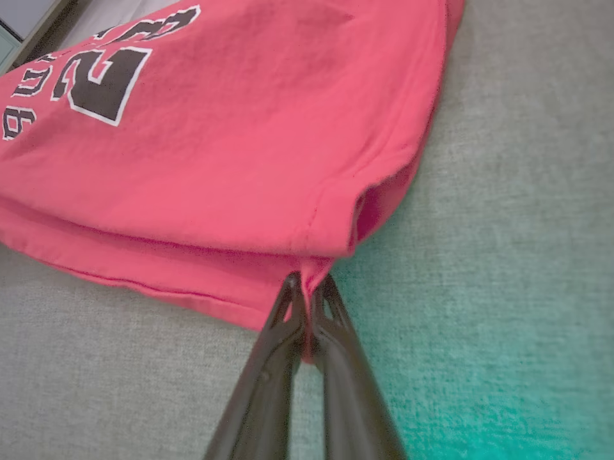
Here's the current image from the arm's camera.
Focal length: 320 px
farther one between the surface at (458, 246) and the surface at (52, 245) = The surface at (52, 245)
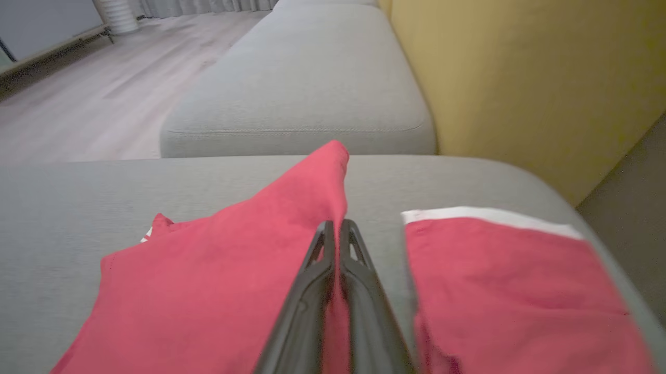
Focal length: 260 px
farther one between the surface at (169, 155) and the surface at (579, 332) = The surface at (169, 155)
